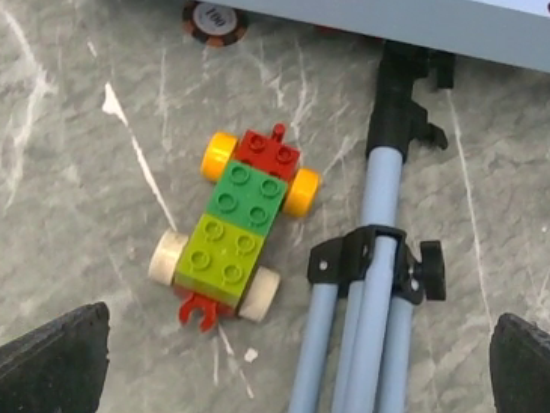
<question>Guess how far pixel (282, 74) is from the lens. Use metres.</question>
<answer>0.410 m</answer>
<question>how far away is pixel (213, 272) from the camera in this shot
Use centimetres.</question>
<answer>29.9 cm</answer>
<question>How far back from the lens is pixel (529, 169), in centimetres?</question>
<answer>41.4 cm</answer>
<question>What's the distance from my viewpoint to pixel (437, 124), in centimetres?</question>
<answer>41.6 cm</answer>
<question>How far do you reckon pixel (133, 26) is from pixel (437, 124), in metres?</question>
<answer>0.197 m</answer>
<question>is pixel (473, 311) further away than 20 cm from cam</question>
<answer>Yes</answer>
